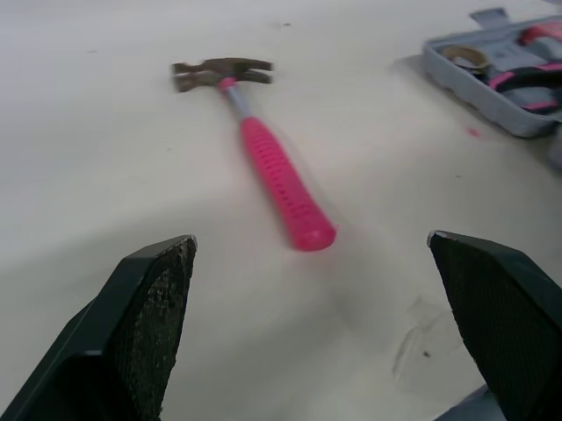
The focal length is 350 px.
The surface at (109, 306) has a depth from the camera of 62 millimetres.
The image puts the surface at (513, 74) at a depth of 257 millimetres.
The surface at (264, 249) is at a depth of 165 millimetres.
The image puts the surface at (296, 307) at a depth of 145 millimetres.
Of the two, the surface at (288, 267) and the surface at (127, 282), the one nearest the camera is the surface at (127, 282).
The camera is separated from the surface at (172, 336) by 81 millimetres.
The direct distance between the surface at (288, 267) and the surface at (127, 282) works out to 98 millimetres.
